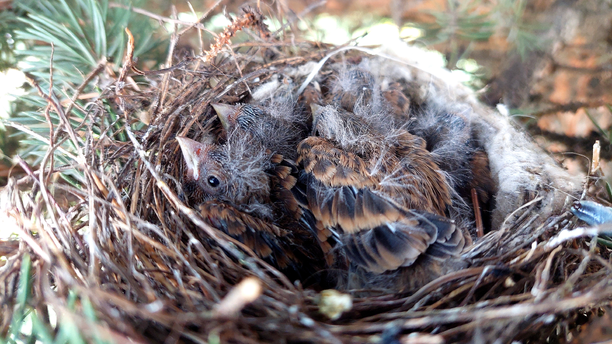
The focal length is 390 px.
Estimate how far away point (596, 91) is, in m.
0.165
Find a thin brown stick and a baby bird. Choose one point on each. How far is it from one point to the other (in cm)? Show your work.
Thin brown stick: at (477, 213), depth ≈ 11.8 cm
Baby bird: at (378, 195), depth ≈ 10.7 cm
Offset across the image ≈ 3.3 cm
Depth offset = 11.8 - 10.7 = 1.1 cm
Total distance = sqrt(offset across the image^2 + depth offset^2) = sqrt(3.3^2 + 1.1^2) = 3.5 cm
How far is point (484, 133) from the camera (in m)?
0.139
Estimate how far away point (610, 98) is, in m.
0.160
